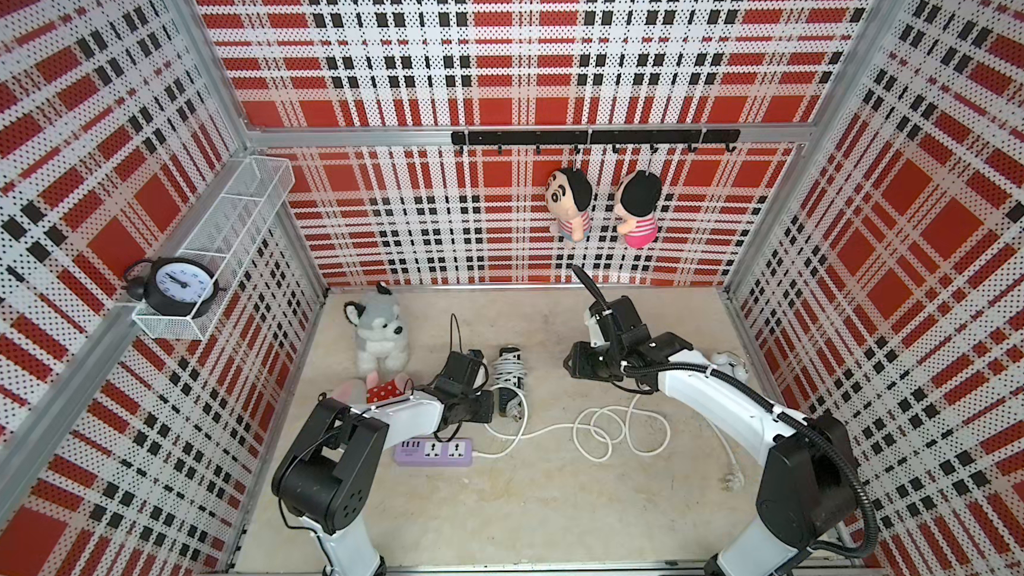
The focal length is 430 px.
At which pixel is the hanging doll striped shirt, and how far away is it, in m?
(568, 191), 0.929 m
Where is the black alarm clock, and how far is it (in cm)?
(187, 287), 65.4 cm
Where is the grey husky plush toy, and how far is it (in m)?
(381, 349), 0.997 m
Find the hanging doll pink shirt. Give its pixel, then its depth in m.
(635, 215), 0.985 m
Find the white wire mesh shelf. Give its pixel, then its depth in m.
(245, 197), 0.802 m
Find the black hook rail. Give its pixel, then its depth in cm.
(654, 137), 90.9 cm
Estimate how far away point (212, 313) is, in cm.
68.8
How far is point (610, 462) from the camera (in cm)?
90.9
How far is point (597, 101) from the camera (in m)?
0.883
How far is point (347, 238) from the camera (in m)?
1.145
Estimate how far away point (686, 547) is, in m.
0.808
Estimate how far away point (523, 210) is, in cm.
110.1
